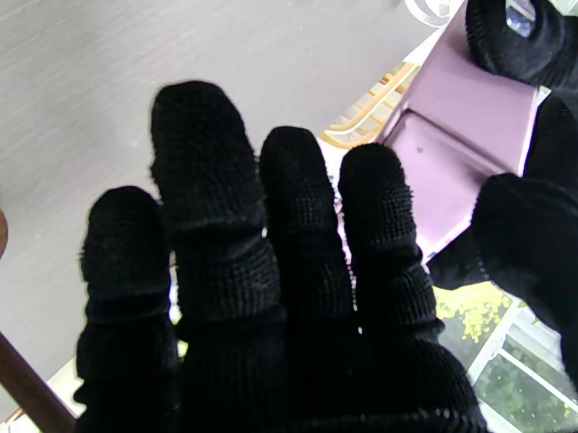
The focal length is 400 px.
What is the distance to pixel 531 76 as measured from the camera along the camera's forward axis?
114 mm

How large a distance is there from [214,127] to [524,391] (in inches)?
30.18

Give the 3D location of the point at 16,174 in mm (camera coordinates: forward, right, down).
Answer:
(232, -155, -24)

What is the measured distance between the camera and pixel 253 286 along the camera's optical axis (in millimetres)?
75

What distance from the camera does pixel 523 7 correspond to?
105 mm

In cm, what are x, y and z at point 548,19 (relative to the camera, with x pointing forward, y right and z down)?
(10.8, 7.4, -5.7)

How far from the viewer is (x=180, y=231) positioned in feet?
0.24

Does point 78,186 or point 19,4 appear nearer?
point 19,4

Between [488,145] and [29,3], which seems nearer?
[488,145]

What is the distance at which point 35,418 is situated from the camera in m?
0.21

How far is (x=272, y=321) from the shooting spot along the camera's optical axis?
0.08 meters

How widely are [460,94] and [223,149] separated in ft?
0.25

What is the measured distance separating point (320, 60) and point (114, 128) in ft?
0.86

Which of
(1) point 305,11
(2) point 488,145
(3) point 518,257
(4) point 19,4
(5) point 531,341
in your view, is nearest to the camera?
(3) point 518,257

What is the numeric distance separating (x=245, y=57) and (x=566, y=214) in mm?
300

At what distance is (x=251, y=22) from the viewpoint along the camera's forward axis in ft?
0.99

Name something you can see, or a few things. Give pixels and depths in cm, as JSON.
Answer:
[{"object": "box", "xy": [460, 142], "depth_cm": 10.6}]

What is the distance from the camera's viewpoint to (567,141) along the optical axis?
146 millimetres
